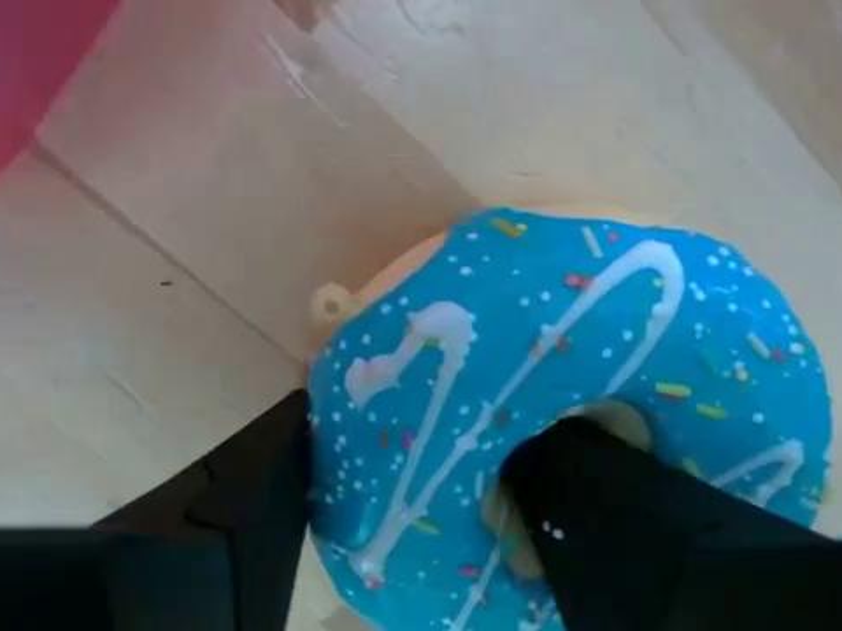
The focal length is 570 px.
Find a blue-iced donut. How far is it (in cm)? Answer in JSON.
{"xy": [556, 314], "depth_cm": 7.3}
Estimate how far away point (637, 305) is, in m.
0.072
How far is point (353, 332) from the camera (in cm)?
8.3
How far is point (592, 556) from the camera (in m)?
0.076
